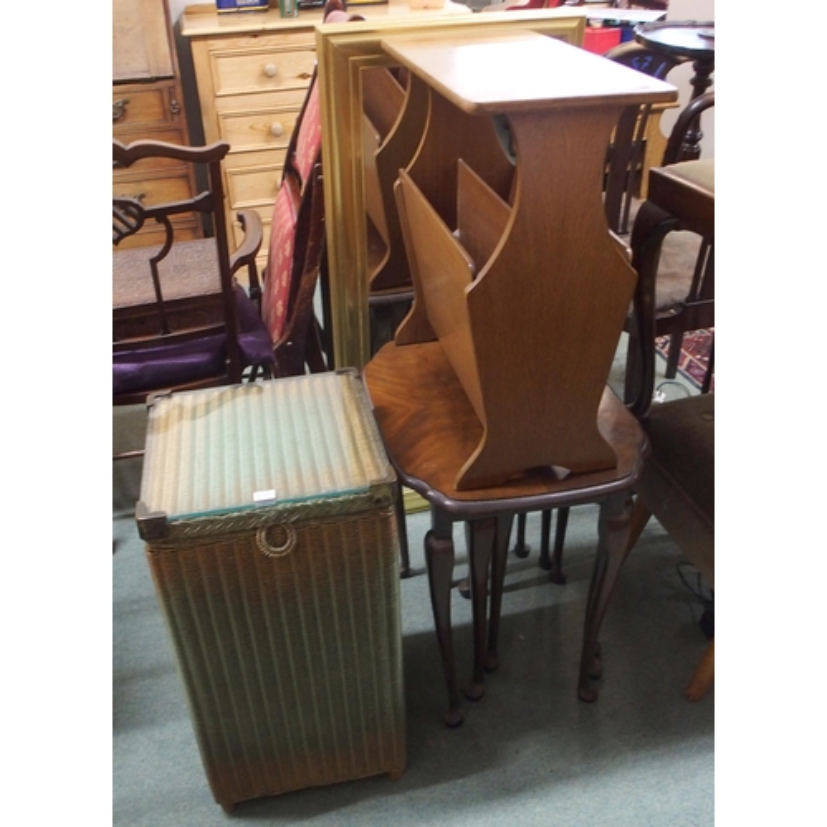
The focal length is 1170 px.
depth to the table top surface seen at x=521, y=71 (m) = 1.46
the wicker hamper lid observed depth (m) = 1.62
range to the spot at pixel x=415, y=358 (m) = 1.87
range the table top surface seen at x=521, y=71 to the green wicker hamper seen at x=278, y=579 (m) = 0.73
